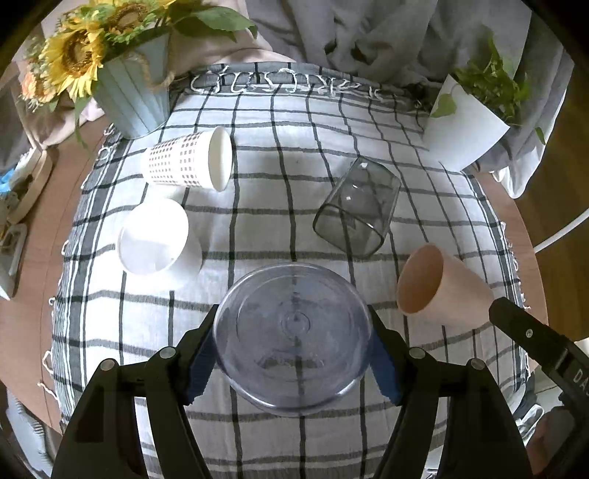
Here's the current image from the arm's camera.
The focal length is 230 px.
Point [381, 138] has a depth from the camera of 0.326 metres.
Relative to the plain white cup at pixel [155, 236], the dotted white cup at pixel [188, 158] is further back by 0.029 metres.
The estimated depth of the checked cloth at pixel [276, 228] from the camera is 0.235 metres.
From the viewpoint of this photo, the sunflower vase at pixel [129, 92] is 0.187 metres away.
The nearer to the camera, of point [432, 259] and point [124, 141], is point [432, 259].
Of point [257, 101] and point [271, 270], the lower depth value goes to point [271, 270].
The white plant pot at pixel [468, 129] is at a depth of 0.240 metres.
